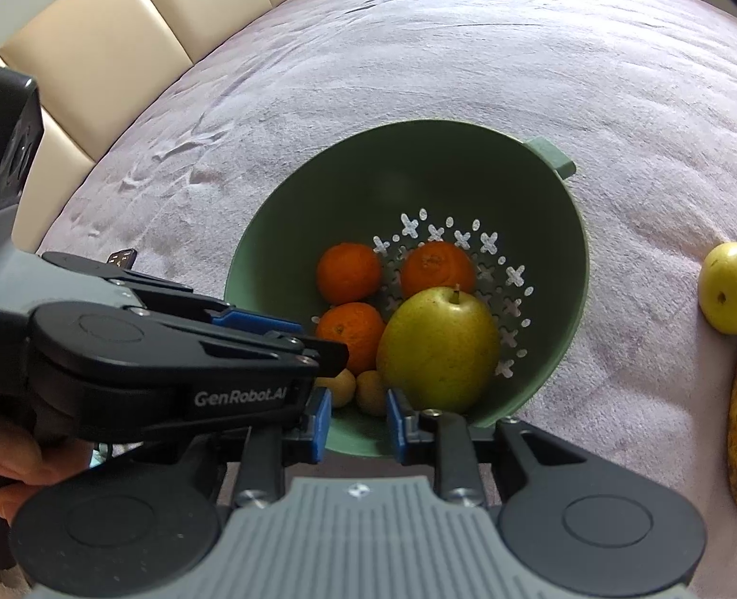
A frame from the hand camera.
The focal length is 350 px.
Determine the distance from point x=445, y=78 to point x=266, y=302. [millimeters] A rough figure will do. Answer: 357 mm
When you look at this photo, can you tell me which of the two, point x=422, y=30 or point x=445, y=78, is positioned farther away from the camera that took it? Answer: point x=422, y=30
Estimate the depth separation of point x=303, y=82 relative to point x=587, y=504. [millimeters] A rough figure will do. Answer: 439 mm
